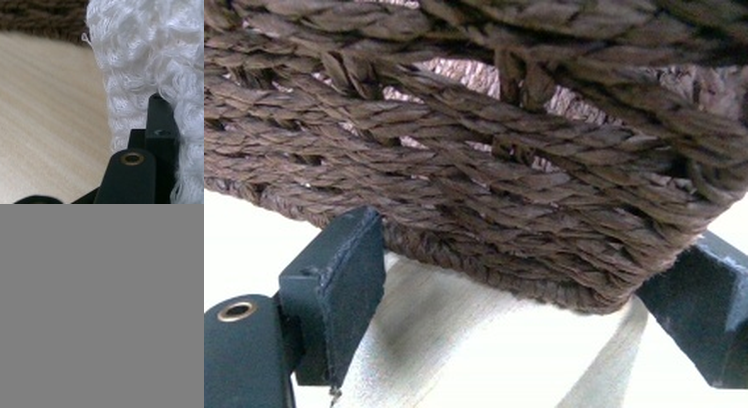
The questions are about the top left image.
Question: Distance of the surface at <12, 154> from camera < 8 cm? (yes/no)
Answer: no

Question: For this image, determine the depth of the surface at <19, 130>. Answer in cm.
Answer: 14.6 cm

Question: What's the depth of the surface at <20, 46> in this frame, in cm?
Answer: 16.7 cm

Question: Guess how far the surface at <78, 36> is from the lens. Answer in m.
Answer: 0.154 m

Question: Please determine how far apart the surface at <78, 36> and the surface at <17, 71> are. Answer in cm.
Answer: 3.7 cm

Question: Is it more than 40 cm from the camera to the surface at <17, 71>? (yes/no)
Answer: no

